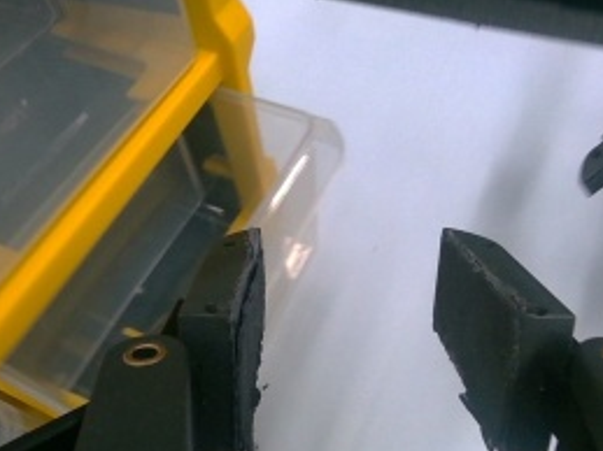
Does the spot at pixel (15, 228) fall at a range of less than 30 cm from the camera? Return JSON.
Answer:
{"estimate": true}
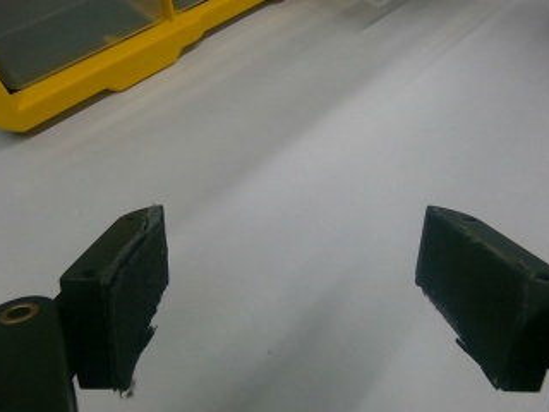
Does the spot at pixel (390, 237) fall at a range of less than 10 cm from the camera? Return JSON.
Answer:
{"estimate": false}
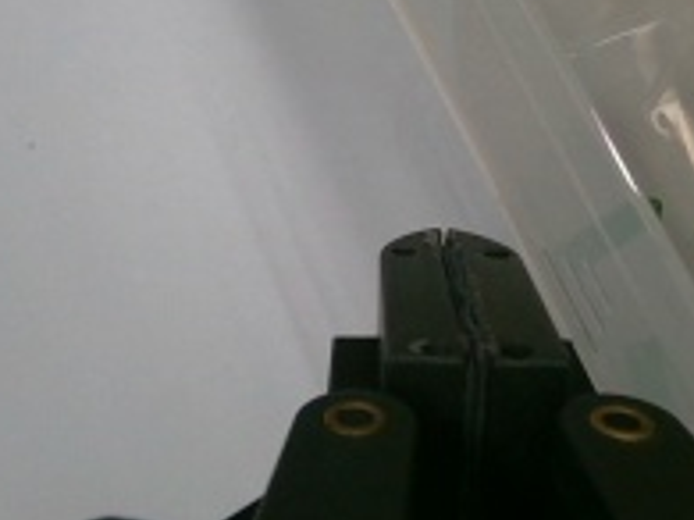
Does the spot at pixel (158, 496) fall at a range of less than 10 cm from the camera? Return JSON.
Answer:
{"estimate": false}
